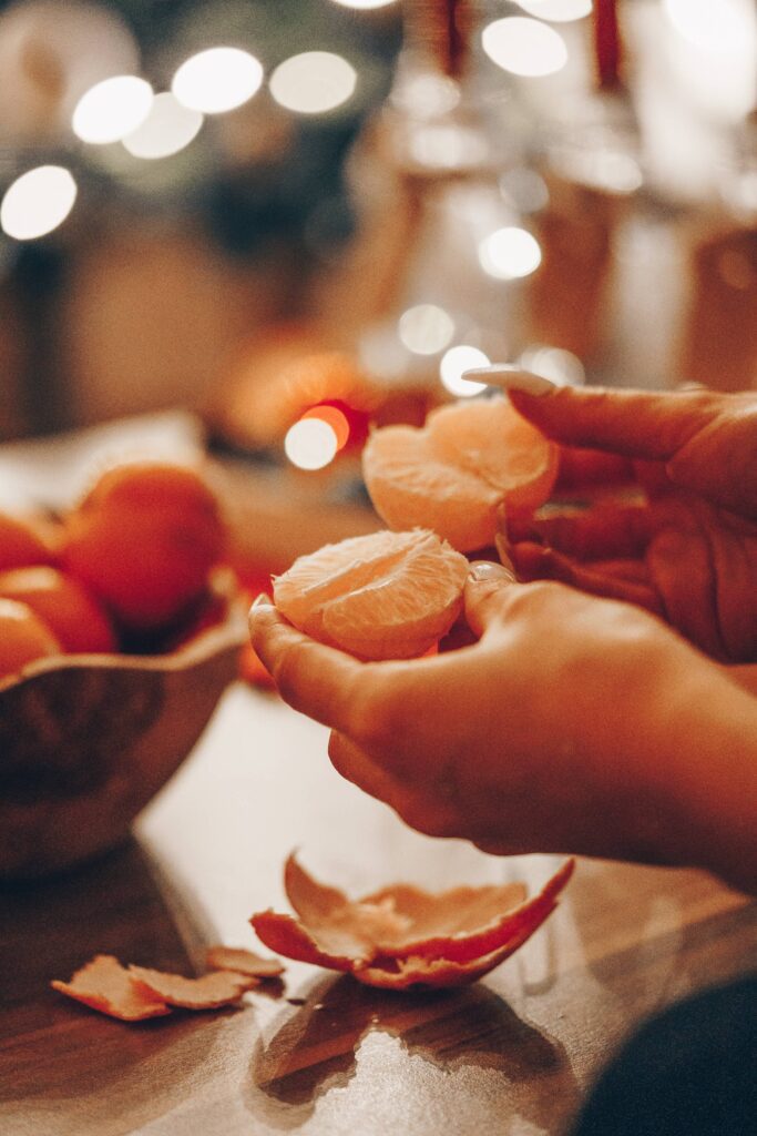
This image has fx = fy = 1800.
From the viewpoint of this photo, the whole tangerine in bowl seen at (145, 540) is 57 cm away.
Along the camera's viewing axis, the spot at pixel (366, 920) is 51 cm out.
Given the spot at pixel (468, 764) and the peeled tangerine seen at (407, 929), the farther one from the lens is the peeled tangerine seen at (407, 929).
